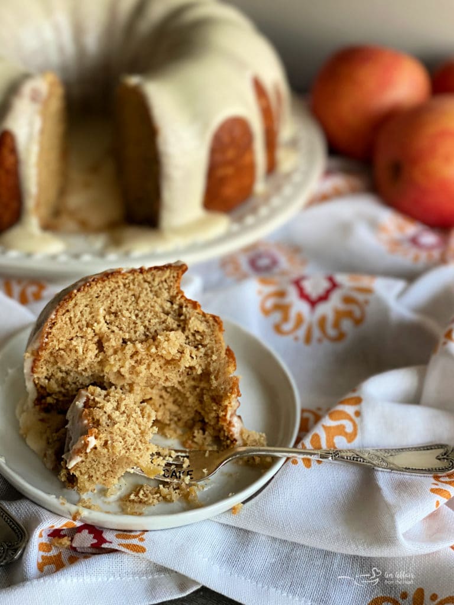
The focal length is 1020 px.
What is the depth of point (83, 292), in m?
0.46
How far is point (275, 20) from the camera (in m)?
0.78
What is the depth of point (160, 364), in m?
0.46
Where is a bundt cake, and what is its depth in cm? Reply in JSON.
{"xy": [127, 373], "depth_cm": 45.0}
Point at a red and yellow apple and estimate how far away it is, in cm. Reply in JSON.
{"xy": [366, 94], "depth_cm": 69.2}
